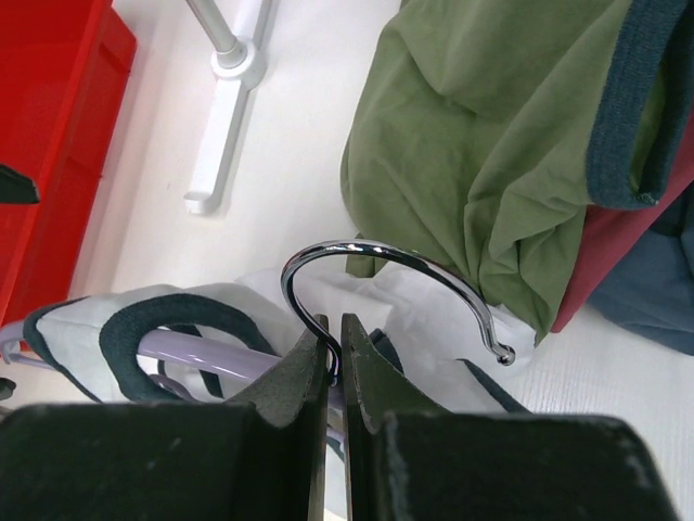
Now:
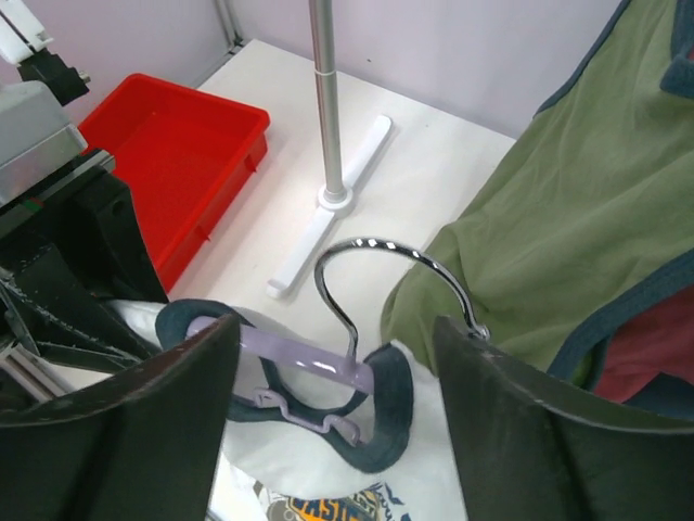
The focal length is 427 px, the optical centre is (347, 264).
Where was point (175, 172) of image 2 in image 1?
[35, 111]
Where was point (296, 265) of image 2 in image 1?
[214, 163]
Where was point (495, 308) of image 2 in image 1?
[480, 100]
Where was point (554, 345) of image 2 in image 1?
[597, 65]
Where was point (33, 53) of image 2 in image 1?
moved
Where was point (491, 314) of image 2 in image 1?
[480, 113]
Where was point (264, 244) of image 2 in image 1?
[170, 156]
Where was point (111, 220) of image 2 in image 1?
moved
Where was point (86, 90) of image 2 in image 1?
moved
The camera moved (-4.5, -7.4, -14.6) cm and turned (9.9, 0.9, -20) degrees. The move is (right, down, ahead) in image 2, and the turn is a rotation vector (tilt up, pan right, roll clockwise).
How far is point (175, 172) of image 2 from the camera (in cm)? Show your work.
Same point in image 1: (35, 111)
Lens distortion: small
Corrected for the turn = (35, 111) rotated by (-9.9, -0.9, 20) degrees = (100, 96)
Shift in y = 96 − 172 = -76 px
Pixels from centre = 96 − 264 = -168 px
Depth = (focal length × move down − pixels from centre × move ahead) ÷ shift = (427 × (-7.4) − (-168) × (-14.6)) ÷ (-76) = (-3159.8 − 2452.8) ÷ (-76) = -5612.6 ÷ (-76) = 73.9 cm
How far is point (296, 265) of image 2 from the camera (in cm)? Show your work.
Same point in image 1: (214, 163)
Lens distortion: small
Corrected for the turn = (214, 163) rotated by (-9.9, -0.9, 20) degrees = (240, 198)
Shift in y = 198 − 265 = -67 px
Pixels from centre = 198 − 264 = -66 px
Depth = (focal length × move down − pixels from centre × move ahead) ÷ shift = (427 × (-7.4) − (-66) × (-14.6)) ÷ (-67) = (-3159.8 − 963.6) ÷ (-67) = -4123.4 ÷ (-67) = 61.5 cm
